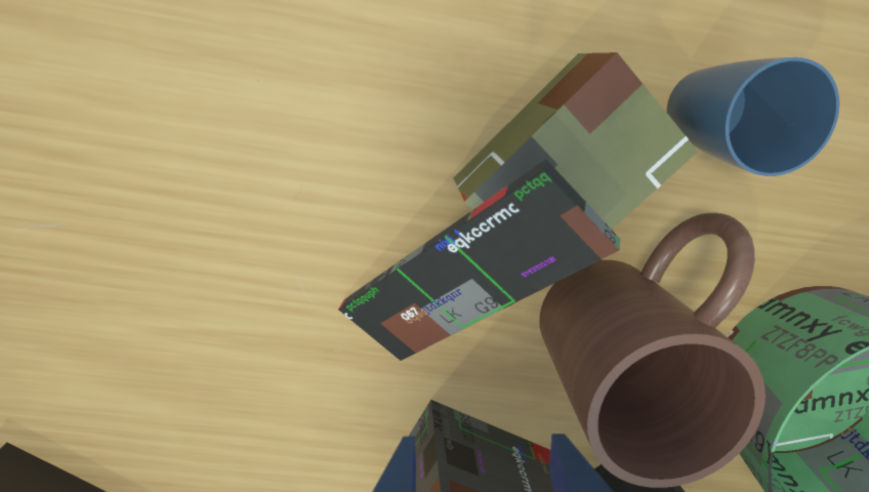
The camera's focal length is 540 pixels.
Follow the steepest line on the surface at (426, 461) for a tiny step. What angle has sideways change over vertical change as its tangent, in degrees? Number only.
0
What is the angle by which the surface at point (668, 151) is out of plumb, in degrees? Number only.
90
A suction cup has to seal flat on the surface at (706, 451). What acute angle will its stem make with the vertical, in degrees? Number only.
89
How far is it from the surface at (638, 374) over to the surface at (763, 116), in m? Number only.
0.141
